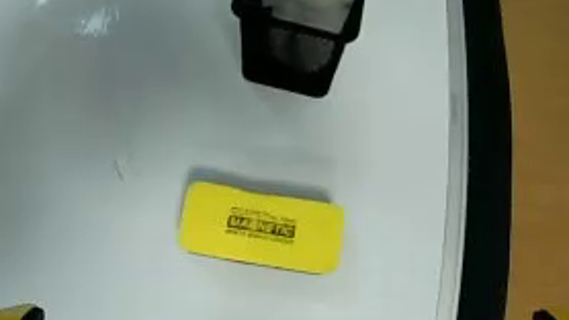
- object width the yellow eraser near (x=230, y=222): 47 mm
